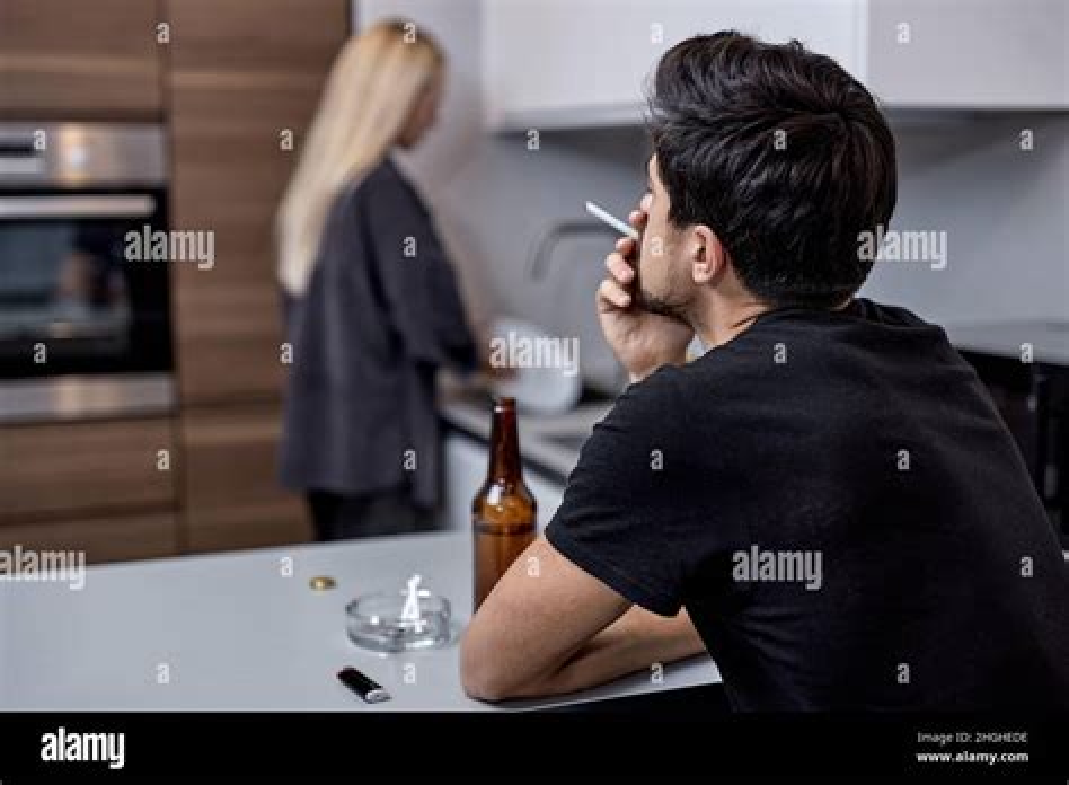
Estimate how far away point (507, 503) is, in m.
1.360
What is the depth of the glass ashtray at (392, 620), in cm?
136.0
